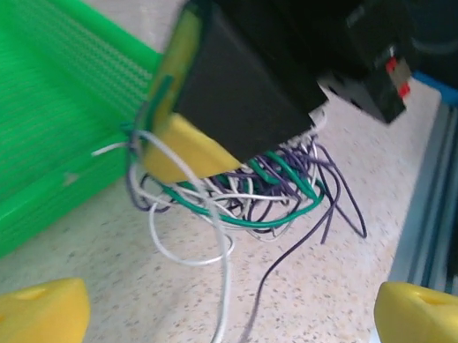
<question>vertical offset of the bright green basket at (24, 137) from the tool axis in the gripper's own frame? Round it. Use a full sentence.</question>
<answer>The up/down offset of the bright green basket at (24, 137) from the tool axis, in gripper coordinates, is 6 cm down.</answer>
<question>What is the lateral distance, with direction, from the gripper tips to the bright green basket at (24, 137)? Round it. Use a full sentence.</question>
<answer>For the fingers to line up with the bright green basket, the hand should shift 22 cm left.</answer>
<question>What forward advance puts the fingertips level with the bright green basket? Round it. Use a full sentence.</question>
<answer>In the pointing direction, the distance still to close between the jaws and the bright green basket is 26 cm.</answer>
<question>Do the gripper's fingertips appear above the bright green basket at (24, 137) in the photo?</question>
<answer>No.</answer>
